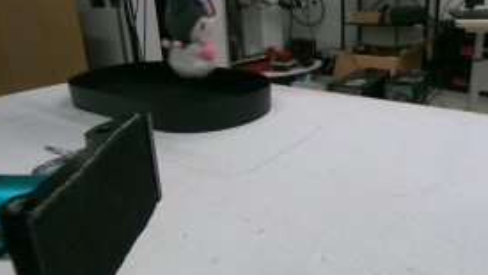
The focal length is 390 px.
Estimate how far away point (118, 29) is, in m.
2.10
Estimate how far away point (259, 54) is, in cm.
314.9
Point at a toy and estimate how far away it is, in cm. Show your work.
Position in the image: (190, 13)
Edge pixels: (166, 22), (214, 24)
Size in pixels = √((214 - 166)² + (24 - 22)²) = 48 px
Physical size ≈ 5.9 cm
Depth = focal length × physical size / size in pixels = 390 × 5.9 / 48 = 47.9 cm
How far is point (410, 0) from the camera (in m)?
3.15
